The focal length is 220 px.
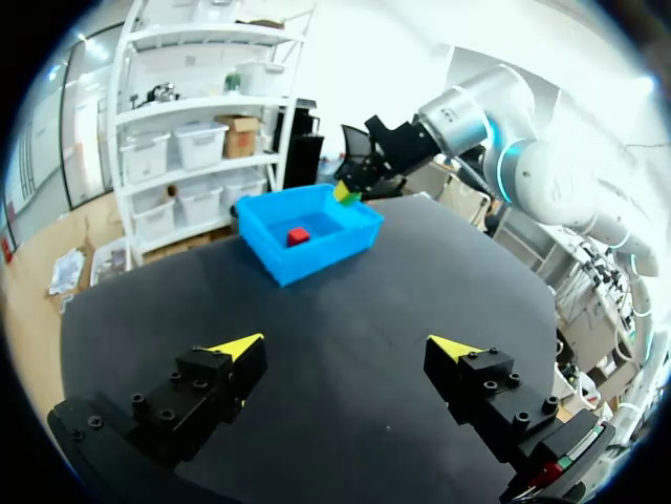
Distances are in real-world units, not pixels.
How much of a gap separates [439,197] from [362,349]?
1.90 m

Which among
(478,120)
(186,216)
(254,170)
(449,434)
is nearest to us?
(449,434)

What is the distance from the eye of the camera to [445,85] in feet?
8.50

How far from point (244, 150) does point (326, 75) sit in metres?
1.32

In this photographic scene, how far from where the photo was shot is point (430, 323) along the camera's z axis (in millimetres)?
334

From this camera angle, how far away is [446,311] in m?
0.37

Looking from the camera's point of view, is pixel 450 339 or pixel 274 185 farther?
pixel 274 185

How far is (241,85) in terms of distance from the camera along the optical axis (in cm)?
93.1

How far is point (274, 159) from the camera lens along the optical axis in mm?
1343

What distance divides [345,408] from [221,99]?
1.41 m

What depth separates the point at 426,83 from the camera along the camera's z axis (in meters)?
2.50

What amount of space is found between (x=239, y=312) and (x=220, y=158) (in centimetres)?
117.0

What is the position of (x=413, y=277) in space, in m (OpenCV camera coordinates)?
(0.135, 0.041, 0.421)

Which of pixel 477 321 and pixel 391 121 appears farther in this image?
pixel 391 121

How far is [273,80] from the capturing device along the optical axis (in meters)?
0.97

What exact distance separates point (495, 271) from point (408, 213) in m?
0.33

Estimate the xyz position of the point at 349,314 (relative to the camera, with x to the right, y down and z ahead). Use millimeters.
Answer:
(7, 83, 314)

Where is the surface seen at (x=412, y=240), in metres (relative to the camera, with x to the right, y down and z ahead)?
(0.169, -0.040, 0.537)

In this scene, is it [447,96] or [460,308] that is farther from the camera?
[460,308]

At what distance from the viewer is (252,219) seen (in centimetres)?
31.8

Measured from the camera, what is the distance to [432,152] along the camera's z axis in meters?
0.28

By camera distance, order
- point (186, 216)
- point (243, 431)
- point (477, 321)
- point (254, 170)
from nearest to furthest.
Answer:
point (243, 431) → point (477, 321) → point (186, 216) → point (254, 170)

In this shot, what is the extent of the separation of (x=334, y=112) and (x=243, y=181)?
51.78 inches
